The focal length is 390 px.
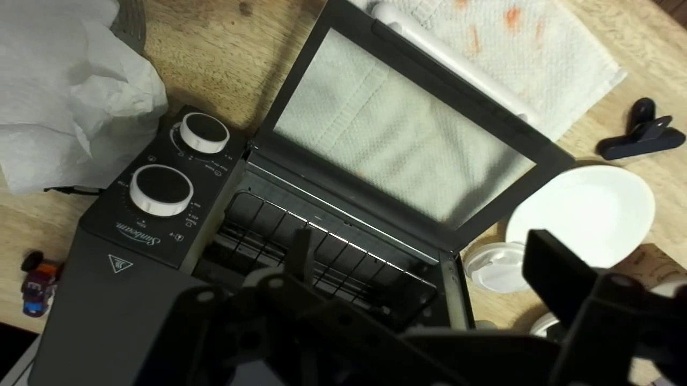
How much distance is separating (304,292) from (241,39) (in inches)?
13.20

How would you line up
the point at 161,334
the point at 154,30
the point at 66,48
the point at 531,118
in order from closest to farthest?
the point at 161,334
the point at 66,48
the point at 154,30
the point at 531,118

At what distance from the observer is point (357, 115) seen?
1.370ft

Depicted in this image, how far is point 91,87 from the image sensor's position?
0.342 m

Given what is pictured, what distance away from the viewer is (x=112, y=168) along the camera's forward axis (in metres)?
0.391

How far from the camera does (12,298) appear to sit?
0.576 m

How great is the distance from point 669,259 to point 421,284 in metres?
0.324

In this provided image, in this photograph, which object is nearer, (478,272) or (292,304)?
(292,304)

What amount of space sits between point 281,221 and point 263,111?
0.399 ft

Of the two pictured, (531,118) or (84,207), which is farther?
(84,207)

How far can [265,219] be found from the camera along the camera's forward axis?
0.382m

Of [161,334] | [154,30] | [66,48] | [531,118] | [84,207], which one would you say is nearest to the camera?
[161,334]

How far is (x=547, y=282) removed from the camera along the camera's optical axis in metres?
0.142

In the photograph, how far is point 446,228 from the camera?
486 mm

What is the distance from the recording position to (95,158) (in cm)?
37.7

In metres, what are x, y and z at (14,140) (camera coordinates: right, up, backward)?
(-0.308, 0.051, -0.366)

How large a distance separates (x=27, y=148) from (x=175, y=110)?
0.446ft

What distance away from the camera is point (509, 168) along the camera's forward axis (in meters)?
0.449

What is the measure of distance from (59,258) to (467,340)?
0.607m

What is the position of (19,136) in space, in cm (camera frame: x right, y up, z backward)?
(-30.2, 5.4, -36.5)

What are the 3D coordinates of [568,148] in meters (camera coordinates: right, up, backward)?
(0.248, 0.052, -0.441)

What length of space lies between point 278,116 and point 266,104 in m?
0.033

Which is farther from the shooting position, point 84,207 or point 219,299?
point 84,207
